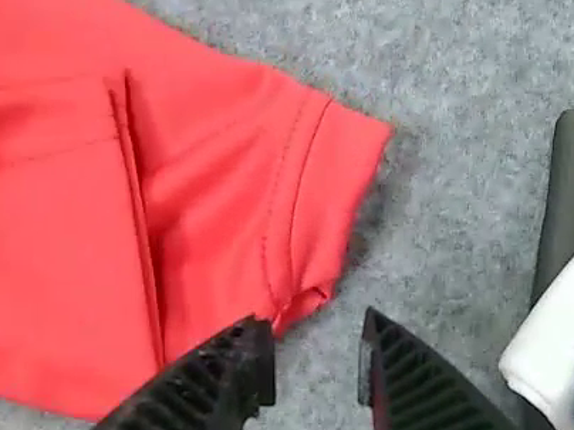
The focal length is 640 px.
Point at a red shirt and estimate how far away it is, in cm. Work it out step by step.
Location: (101, 188)
Opposite edges: (0, 395), (136, 10)
Size in the image = sqrt((136 - 0)^2 + (395 - 10)^2) = 408 px
Real size ≈ 11.3 cm
Distance from the camera = focal length * real size / size in the image = 640 * 11.3 / 408 = 17.7 cm
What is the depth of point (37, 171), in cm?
17.2
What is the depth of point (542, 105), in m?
0.22
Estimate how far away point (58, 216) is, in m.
0.17
